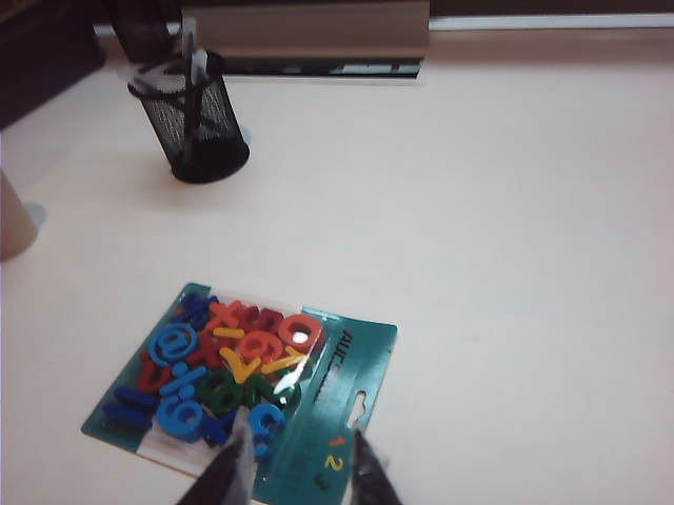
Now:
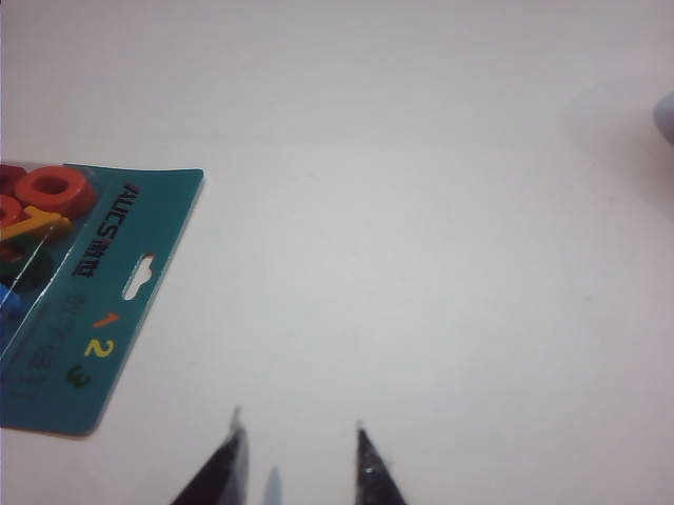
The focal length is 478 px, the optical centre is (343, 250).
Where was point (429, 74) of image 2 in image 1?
[579, 247]
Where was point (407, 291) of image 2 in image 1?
[551, 457]
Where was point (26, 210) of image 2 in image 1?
[286, 349]
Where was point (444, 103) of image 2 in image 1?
[592, 279]
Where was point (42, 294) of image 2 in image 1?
[295, 412]
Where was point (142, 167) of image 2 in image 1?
[354, 316]
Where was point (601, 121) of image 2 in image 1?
out of view
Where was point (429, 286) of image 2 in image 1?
[569, 455]
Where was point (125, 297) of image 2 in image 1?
[348, 424]
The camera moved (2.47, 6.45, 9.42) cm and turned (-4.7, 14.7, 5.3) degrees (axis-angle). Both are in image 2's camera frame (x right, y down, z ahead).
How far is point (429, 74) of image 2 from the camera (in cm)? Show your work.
Same point in image 1: (579, 247)
Lens distortion: small
Without the rotation = (579, 247) rotated by (4.7, -14.7, -5.3) degrees = (439, 195)
Disparity in y = 195 - 74 = 121 px
Pixels from centre = 195 - 250 = -55 px
Depth = (focal length * move down - pixels from centre * move ahead) / disparity = (478 * 6.45 - (-55) * 9.42) / 121 = (3083.1 - (-518.1)) / 121 = 3601.2 / 121 = 29.8 cm
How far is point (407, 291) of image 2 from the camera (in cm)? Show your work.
Same point in image 1: (551, 457)
Lens distortion: small
Without the rotation = (551, 457) rotated by (4.7, -14.7, -5.3) degrees = (428, 386)
Disparity in y = 386 - 291 = 95 px
Pixels from centre = 386 - 250 = 136 px
Depth = (focal length * move down - pixels from centre * move ahead) / disparity = (478 * 6.45 - 136 * 9.42) / 95 = (3083.1 - 1281.12) / 95 = 1801.98 / 95 = 19.0 cm
